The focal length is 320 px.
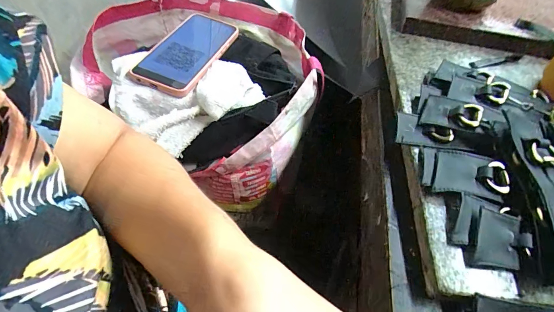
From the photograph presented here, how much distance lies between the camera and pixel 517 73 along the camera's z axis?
0.361m

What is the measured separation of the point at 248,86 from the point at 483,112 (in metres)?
0.259

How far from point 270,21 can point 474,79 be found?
328mm

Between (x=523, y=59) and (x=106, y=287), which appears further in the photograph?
(x=523, y=59)

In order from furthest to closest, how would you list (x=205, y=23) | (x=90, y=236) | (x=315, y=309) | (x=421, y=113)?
(x=205, y=23), (x=421, y=113), (x=90, y=236), (x=315, y=309)

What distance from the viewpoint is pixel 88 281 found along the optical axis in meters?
0.190

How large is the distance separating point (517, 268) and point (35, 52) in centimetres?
34.0

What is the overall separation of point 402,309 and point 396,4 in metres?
0.404

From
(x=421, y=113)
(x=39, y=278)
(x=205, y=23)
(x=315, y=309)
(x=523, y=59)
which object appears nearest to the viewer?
(x=315, y=309)

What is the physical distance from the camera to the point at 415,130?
0.289m

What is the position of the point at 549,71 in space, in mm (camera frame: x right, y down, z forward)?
(281, -88, 329)

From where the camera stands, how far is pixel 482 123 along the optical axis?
10.92 inches

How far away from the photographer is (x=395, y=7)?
1.467 feet

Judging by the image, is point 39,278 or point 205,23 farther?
point 205,23

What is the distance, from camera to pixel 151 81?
1.271ft

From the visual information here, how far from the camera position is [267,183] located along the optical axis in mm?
441

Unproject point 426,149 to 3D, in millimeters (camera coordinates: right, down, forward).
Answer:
(130, -6, 278)

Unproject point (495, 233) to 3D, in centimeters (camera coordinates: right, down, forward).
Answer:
(15.3, 5.4, 22.3)

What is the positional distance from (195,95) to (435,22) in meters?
0.305

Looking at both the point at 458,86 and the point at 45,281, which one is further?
the point at 458,86

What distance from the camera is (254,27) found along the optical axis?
537mm

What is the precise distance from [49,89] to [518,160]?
338mm

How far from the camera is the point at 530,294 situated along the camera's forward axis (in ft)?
0.683
